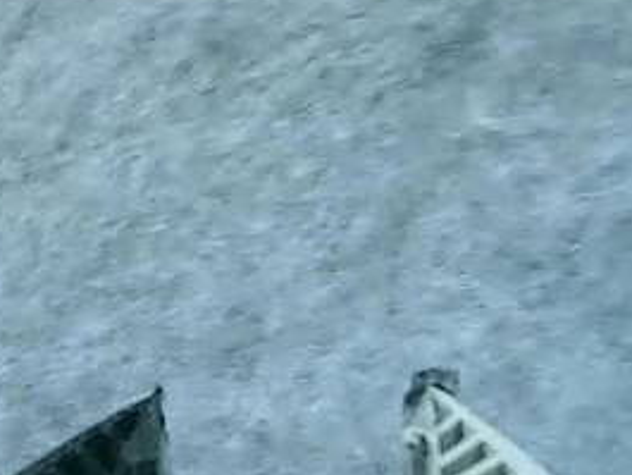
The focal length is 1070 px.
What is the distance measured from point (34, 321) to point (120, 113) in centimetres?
4.8

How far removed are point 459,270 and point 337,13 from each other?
0.192 ft

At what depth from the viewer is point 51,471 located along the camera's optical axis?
0.115m

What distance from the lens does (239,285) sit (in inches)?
8.64

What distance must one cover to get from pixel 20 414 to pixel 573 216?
0.388 feet

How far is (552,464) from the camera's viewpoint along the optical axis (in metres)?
0.208

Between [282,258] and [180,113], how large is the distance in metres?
0.038

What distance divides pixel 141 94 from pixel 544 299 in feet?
0.302

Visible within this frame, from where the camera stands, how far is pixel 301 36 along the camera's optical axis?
0.225 meters

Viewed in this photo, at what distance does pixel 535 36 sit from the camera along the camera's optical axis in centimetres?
22.0

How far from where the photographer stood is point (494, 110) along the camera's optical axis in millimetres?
219

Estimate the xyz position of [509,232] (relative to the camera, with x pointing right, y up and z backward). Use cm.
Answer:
(3.7, 0.1, -21.5)

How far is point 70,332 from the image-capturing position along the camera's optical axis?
222 mm

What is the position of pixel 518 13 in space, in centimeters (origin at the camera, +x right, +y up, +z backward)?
(3.9, 4.4, -22.1)

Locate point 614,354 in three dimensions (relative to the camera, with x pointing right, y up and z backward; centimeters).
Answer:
(5.5, -2.2, -21.0)

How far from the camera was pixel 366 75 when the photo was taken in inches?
8.75

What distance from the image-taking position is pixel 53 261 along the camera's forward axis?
0.224 m

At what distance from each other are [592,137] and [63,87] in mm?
109
